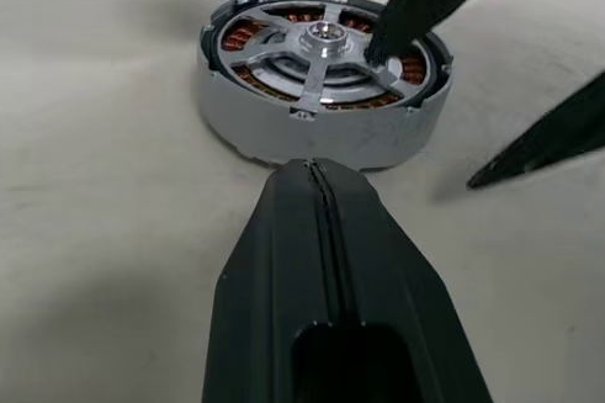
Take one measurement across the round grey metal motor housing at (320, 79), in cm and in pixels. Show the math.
Actual size: about 8.3 cm
Endpoints: (199, 71), (449, 89)
Size in pixels = sqrt((449 - 199)^2 + (89 - 71)^2) = 251 px
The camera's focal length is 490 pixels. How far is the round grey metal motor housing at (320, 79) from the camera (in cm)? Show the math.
Distance from the camera = focal length * actual size / size in pixels = 490 * 8.3 / 251 = 16.2 cm
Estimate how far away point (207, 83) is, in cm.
16.4
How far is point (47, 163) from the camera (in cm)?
15.8
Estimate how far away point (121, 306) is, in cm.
12.0
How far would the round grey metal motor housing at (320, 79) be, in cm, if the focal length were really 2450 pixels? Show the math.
Distance from the camera = focal length * actual size / size in pixels = 2450 * 8.3 / 251 = 81.0 cm
